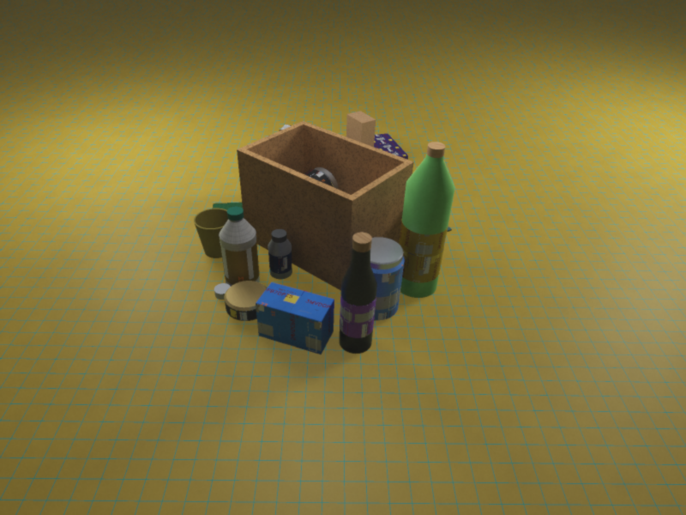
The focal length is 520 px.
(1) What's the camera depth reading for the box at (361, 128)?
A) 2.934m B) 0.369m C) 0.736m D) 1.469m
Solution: D)
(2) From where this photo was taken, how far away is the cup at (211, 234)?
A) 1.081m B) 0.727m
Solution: A)
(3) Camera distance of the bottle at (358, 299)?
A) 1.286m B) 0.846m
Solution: B)
